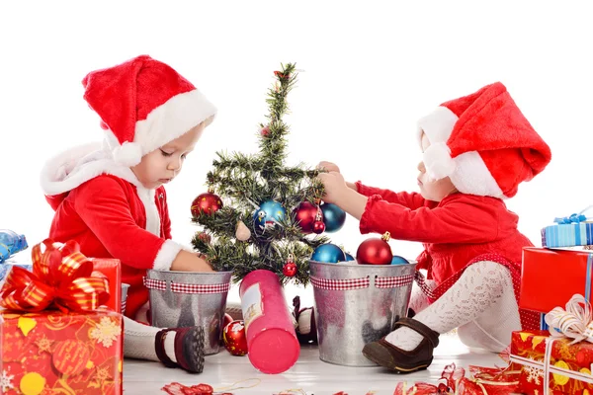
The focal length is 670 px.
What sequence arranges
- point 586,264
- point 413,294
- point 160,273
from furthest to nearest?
point 413,294, point 160,273, point 586,264

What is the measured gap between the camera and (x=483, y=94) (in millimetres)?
1757

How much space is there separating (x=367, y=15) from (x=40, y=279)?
1.75m

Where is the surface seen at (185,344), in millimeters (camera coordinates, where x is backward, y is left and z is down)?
(-1416, 233, 308)

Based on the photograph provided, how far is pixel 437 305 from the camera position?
1.59m

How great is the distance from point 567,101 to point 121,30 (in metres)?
1.68

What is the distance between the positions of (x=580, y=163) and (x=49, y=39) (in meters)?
2.00

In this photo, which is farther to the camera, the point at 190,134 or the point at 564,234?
the point at 190,134

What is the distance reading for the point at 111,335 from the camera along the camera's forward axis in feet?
3.58

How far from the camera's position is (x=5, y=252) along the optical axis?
5.06 feet

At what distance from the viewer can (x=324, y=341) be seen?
1.57m

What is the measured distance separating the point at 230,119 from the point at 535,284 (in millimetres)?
1334

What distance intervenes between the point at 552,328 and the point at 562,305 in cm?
7

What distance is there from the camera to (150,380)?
1365 millimetres

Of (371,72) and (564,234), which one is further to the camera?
(371,72)

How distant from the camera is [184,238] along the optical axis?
2.47 m

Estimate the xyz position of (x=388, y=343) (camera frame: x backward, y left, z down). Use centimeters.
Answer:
(-146, -20, 32)

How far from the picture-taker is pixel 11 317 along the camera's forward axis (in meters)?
1.06

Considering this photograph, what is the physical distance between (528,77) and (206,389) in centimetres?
187

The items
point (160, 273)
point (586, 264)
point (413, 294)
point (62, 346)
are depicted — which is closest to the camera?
point (62, 346)

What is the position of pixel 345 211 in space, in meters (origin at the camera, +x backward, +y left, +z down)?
(-1.77, -0.13, 0.04)

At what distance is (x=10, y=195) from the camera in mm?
2342
